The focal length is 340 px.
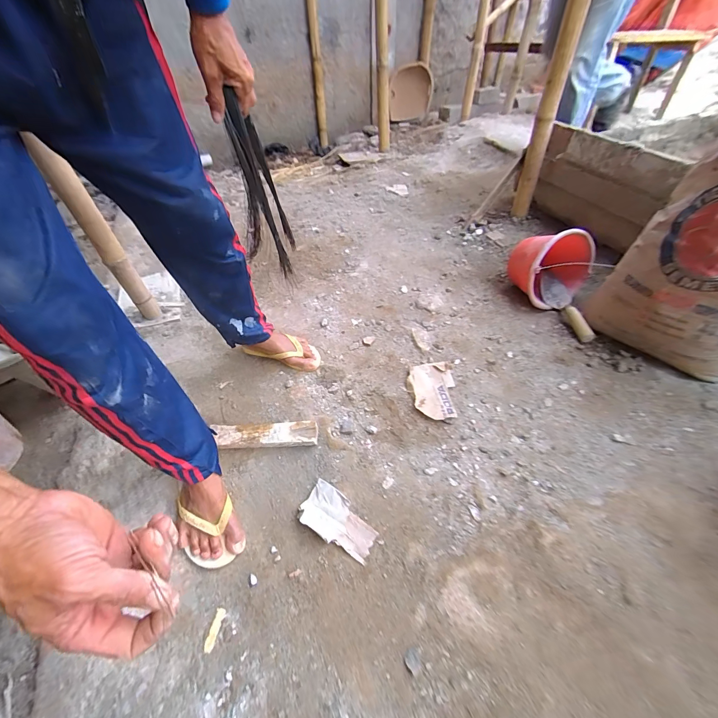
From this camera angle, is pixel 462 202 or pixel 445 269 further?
pixel 462 202

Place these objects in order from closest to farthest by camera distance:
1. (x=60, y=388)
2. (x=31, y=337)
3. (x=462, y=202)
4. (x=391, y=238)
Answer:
1. (x=31, y=337)
2. (x=60, y=388)
3. (x=391, y=238)
4. (x=462, y=202)

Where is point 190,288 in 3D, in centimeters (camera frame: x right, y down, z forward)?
(-36.4, -15.1, 72.3)

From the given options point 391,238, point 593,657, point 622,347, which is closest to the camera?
point 593,657

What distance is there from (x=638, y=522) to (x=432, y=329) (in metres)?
0.66

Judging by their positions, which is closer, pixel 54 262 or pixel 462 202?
pixel 54 262

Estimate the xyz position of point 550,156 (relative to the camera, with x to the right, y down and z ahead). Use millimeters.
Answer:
(818, -865, 1431)

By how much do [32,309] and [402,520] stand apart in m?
0.66

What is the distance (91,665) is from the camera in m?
0.54

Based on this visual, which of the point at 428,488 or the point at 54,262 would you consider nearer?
the point at 54,262

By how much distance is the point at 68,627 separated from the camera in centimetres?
22.3

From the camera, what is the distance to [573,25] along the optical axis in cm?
112.4

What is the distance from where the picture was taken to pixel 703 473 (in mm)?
696

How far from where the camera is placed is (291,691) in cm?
52.5

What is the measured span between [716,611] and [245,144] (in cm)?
109.9

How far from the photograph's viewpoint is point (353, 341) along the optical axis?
1058 mm

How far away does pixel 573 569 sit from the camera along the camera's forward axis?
1.982 ft

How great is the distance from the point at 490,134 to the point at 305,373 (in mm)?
2177

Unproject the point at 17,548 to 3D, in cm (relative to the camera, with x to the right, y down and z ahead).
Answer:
(-21.7, 12.0, 21.3)

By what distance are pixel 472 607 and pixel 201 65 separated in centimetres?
93.2

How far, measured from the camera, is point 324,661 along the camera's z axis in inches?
21.53

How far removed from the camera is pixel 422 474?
0.75m

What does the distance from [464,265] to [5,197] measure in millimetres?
1259
